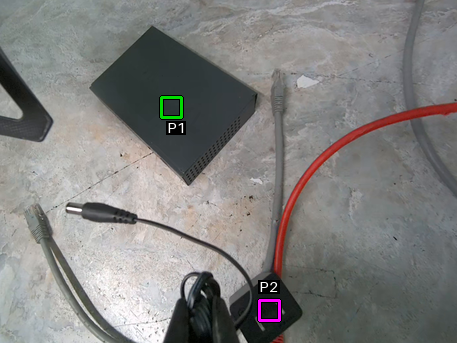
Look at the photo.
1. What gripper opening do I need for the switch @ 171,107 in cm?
10.2 cm
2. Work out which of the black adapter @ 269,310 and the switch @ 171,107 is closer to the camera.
the black adapter
